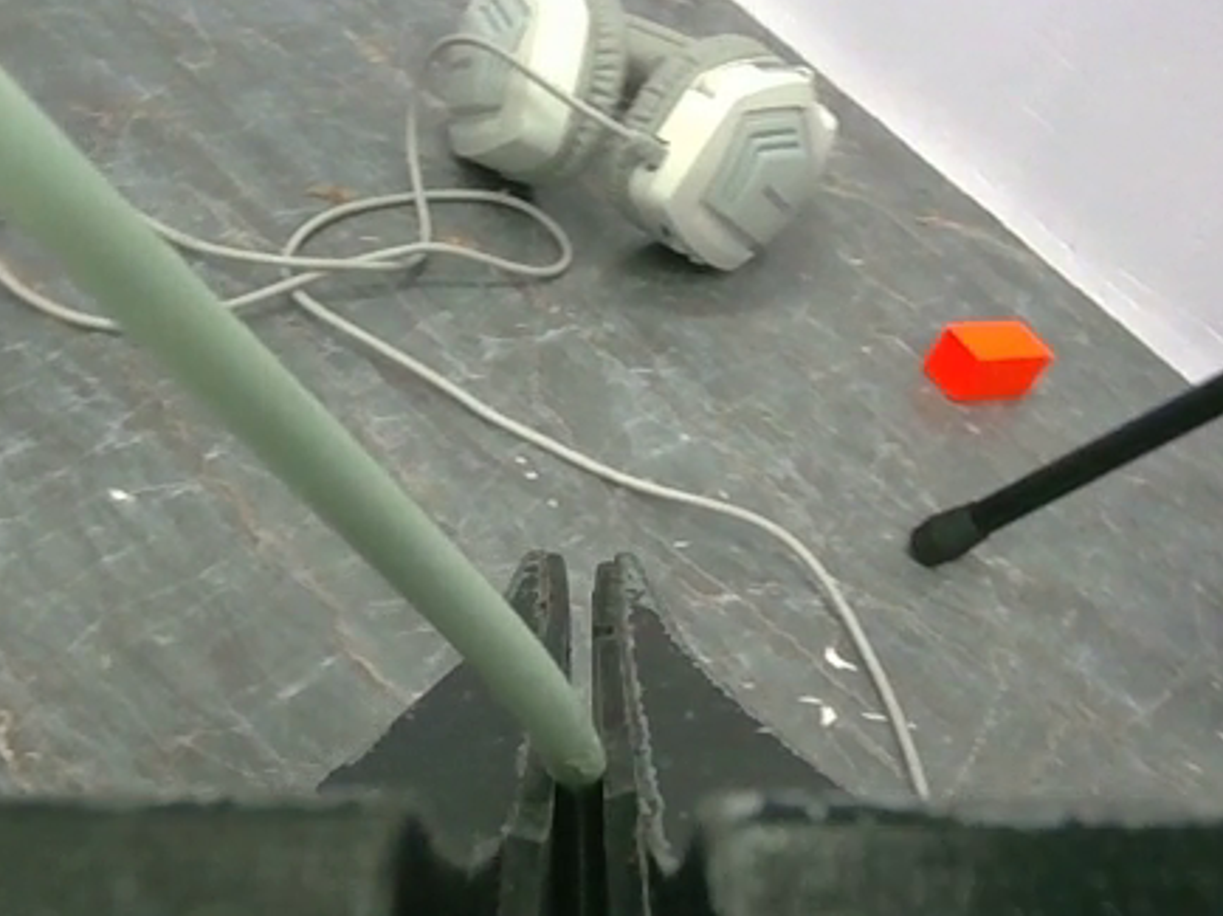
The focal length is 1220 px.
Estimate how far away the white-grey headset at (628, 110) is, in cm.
52.5
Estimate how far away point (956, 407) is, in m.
0.545
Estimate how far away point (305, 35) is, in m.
0.602
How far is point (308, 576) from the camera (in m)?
0.351
